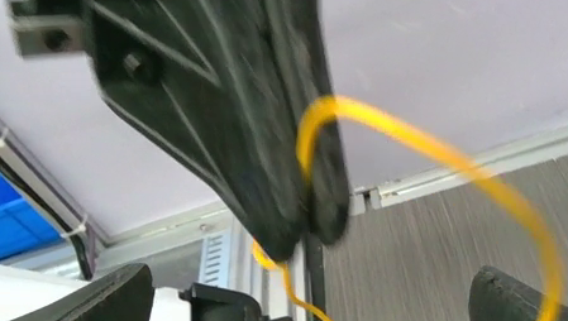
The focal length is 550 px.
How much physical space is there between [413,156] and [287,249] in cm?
58.7

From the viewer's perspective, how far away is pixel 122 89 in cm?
14.4

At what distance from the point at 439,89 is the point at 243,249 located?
0.945 ft

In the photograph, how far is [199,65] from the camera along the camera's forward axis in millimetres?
116

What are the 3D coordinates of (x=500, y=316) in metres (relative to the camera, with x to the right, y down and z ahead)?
(0.050, 0.036, 0.120)

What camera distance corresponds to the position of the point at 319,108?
0.100 m

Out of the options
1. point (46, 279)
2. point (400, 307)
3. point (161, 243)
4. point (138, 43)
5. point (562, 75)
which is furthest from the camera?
point (161, 243)

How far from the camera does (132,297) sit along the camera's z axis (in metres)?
0.135

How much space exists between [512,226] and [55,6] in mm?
469

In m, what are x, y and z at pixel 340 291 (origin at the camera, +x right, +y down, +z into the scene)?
(0.058, 0.132, 0.538)

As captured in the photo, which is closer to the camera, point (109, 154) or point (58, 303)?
point (58, 303)

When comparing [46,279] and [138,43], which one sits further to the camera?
[46,279]

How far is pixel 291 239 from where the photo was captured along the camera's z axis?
0.099 m

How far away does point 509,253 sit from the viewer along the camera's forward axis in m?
0.490

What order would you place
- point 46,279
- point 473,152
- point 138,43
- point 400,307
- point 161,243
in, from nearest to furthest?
point 138,43
point 46,279
point 400,307
point 473,152
point 161,243

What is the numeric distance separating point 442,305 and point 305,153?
1.402 feet

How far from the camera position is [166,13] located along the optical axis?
0.436 ft

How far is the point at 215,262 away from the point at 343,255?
6.17 inches

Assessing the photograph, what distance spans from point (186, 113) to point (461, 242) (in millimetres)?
445

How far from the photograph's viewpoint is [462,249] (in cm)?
51.5

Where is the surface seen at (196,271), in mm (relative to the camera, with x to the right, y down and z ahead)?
(-101, 130, 639)

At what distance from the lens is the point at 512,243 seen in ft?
1.632

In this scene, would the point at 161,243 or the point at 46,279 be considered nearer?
the point at 46,279
